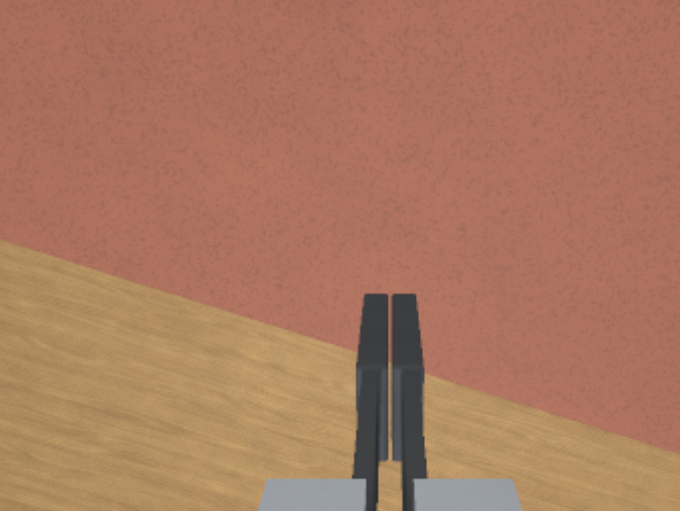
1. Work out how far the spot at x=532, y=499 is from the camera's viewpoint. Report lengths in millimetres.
I'd say 1336 millimetres.
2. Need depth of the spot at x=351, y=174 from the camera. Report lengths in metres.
0.316 metres.
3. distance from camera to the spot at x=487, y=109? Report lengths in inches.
Looks like 11.5 inches.
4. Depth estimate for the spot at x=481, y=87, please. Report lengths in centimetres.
The spot at x=481, y=87 sits about 28.7 centimetres away.
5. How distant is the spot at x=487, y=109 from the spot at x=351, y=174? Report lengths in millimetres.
About 88 millimetres apart.
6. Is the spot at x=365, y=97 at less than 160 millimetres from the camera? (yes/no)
No.
